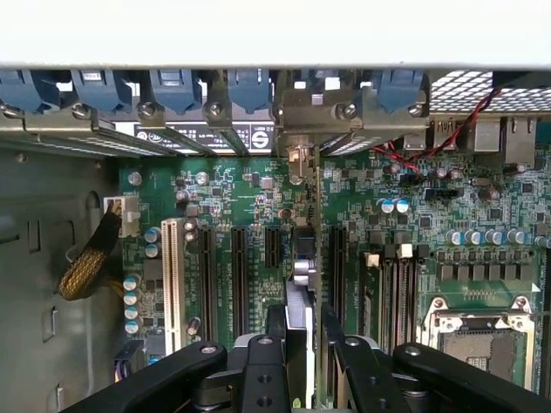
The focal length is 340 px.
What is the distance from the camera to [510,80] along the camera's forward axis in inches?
3.25

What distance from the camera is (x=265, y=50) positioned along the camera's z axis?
0.062m

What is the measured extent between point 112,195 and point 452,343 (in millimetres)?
240

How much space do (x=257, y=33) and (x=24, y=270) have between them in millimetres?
142

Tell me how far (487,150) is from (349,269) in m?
0.105

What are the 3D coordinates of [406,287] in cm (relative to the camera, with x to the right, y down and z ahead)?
(8.4, 5.2, 21.8)

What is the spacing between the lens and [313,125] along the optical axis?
0.351 feet

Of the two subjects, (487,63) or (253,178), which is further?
(253,178)

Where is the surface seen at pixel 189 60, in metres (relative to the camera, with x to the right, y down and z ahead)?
(-0.015, -0.026, 0.062)

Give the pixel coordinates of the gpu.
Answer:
[301,285]

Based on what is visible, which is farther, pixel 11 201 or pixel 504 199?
pixel 504 199

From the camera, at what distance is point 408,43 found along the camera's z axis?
62 mm

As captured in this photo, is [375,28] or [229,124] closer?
[375,28]

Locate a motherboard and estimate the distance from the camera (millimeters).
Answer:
(249,202), 215 millimeters

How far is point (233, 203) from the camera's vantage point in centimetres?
21.5

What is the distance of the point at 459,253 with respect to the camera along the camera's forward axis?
219 mm

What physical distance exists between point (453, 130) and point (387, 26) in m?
0.159

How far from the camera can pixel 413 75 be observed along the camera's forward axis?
8.9cm

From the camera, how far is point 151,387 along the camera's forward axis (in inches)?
3.19
